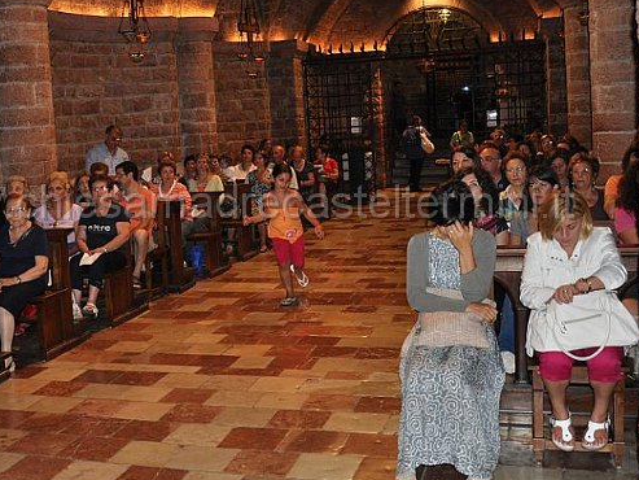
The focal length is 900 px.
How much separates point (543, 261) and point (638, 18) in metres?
2.18

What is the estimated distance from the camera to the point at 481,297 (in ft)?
15.1

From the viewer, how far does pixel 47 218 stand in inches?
343

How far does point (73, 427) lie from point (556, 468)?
2817mm

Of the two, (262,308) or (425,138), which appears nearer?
(262,308)

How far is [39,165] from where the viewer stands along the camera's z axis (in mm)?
11068

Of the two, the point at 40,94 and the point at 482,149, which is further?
the point at 40,94

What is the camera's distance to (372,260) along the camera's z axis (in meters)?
11.6

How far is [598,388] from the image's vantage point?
15.6 feet

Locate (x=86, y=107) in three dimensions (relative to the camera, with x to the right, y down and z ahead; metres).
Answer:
(-3.84, -2.19, 14.56)

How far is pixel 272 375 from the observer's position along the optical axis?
650cm

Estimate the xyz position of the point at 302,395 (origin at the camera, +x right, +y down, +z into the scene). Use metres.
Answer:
(-0.12, 1.02, 6.02)

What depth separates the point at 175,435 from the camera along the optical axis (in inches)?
210

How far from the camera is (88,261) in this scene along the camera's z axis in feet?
27.7

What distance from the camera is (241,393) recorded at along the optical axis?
6.10 meters

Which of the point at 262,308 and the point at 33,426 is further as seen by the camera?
the point at 262,308

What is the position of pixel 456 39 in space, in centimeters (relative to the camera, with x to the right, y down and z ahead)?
(473, -692, 3148)

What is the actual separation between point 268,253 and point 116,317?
4.34m

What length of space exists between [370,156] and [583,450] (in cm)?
1677

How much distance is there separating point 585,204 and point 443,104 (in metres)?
29.7

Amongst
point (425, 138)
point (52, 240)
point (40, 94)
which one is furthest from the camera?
point (425, 138)

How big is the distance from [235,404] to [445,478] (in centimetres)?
176

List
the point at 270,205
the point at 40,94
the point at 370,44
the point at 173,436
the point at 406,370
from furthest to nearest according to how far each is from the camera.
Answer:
the point at 370,44, the point at 40,94, the point at 270,205, the point at 173,436, the point at 406,370
